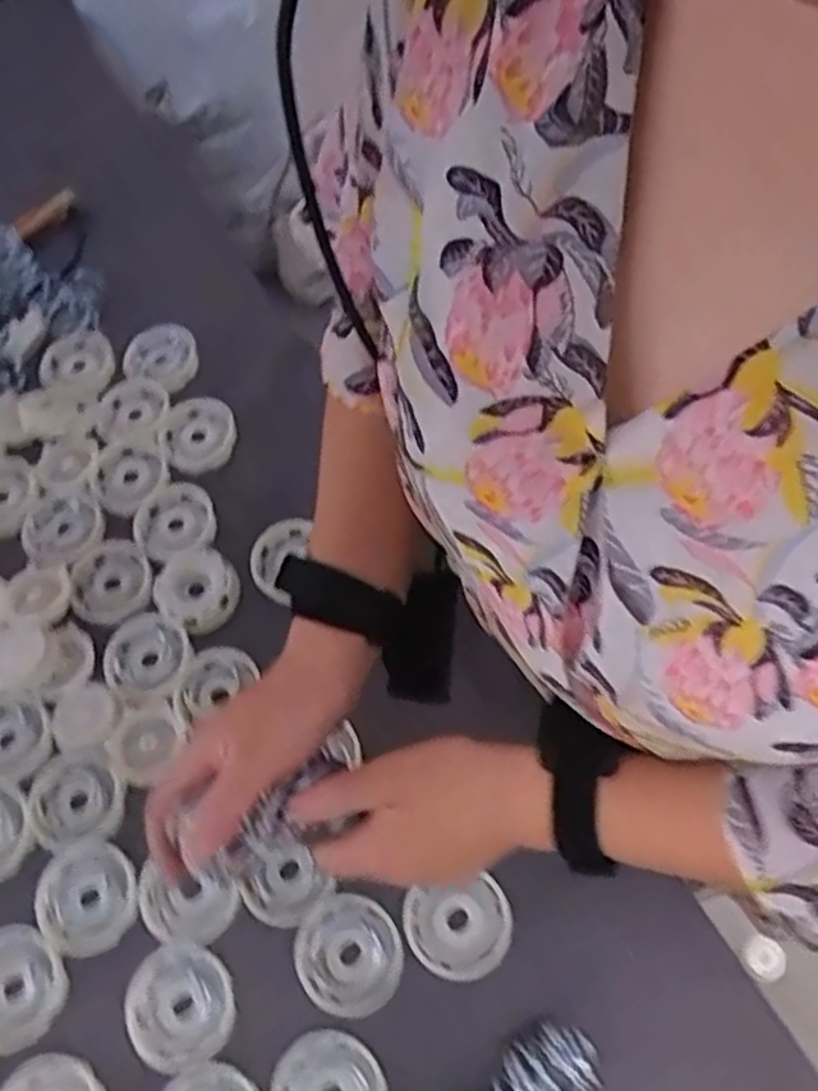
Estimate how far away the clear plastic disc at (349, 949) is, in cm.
50.5
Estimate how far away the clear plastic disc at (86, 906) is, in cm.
51.7
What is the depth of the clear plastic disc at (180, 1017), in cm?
49.7
